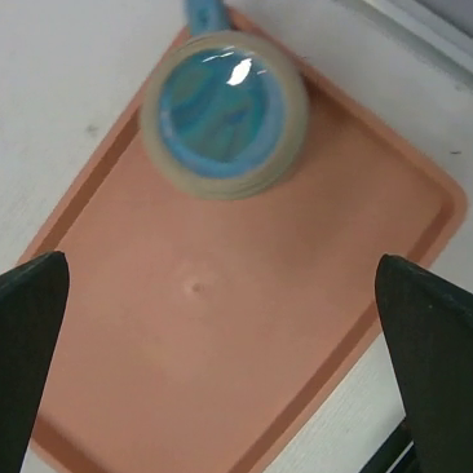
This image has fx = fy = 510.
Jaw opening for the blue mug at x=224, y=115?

approx. 7.9cm

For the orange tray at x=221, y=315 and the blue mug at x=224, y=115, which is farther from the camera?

the orange tray

